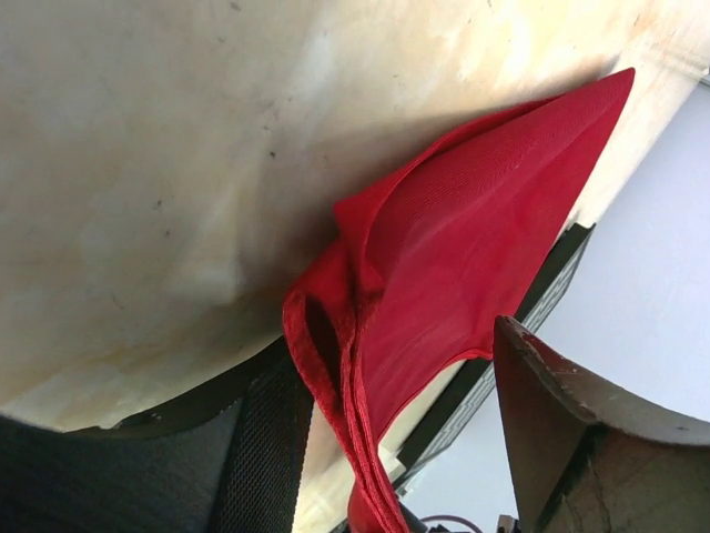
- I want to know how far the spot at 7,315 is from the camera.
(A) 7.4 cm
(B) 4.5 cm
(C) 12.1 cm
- A
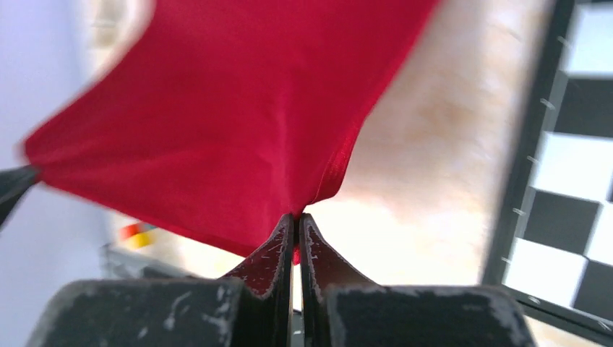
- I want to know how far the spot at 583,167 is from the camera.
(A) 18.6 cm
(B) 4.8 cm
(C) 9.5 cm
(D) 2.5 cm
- A
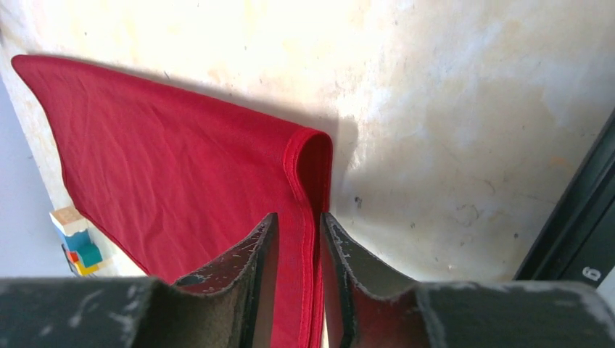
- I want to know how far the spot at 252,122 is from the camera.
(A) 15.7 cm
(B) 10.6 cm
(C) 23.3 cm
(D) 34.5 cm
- A
